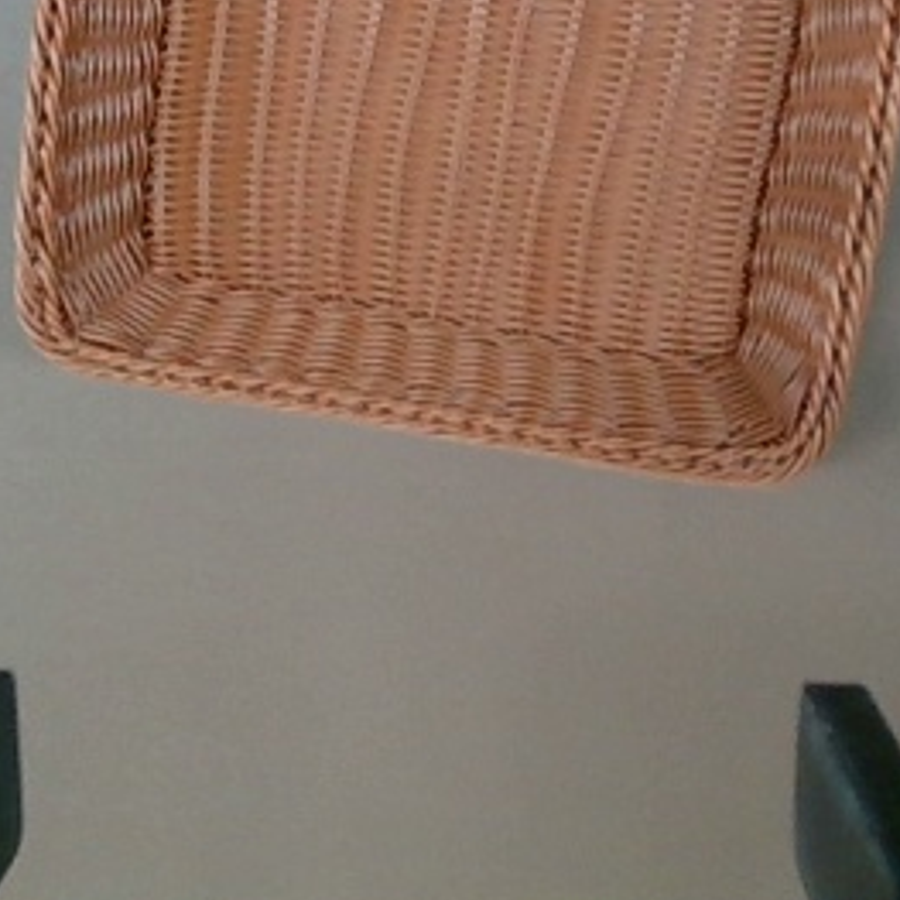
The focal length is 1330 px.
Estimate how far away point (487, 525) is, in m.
0.614
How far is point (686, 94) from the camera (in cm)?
57.8
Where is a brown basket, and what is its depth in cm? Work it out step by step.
Pixel: (470, 128)
Endpoints: (31, 57), (885, 197)
Size in pixels = √((885 - 31)² + (197 - 57)²) = 865 px
Real size ≈ 34.4 cm
Depth = focal length × real size / size in pixels = 1330 × 34.4 / 865 = 52.9 cm
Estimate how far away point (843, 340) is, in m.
0.531
